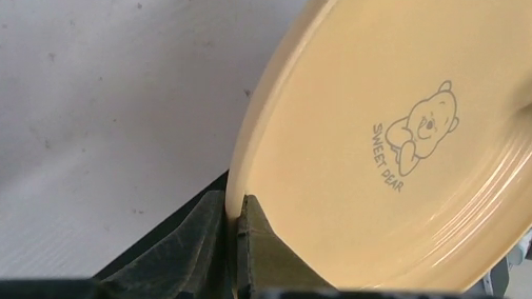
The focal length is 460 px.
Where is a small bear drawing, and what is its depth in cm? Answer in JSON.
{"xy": [414, 134], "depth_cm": 18.9}
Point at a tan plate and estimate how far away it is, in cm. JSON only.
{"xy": [454, 54], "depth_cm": 17.7}
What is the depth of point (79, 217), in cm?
22.3
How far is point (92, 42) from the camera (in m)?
0.212
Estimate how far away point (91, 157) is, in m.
0.222
